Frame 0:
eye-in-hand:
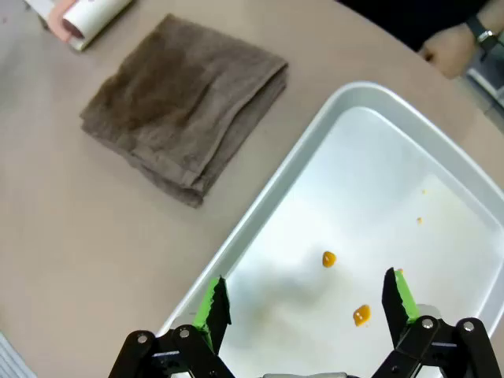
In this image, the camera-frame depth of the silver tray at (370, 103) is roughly 0.252 m.
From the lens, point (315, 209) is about 0.246 m away.
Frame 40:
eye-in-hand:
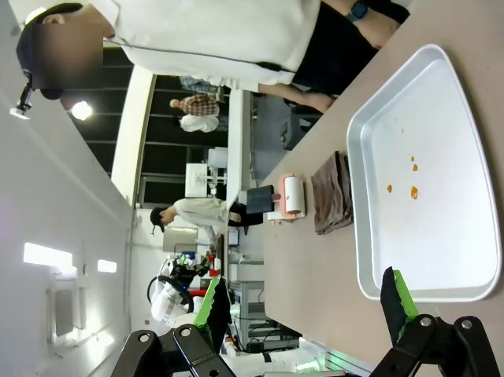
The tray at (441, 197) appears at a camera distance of 0.331 m.
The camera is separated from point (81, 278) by 3.073 m.
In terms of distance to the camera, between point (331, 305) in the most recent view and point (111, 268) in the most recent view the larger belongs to point (111, 268) in the most recent view.
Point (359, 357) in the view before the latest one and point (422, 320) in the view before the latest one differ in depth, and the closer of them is point (422, 320) in the view before the latest one.
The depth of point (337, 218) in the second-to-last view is 0.245 m.
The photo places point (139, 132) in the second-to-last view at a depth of 0.245 m.
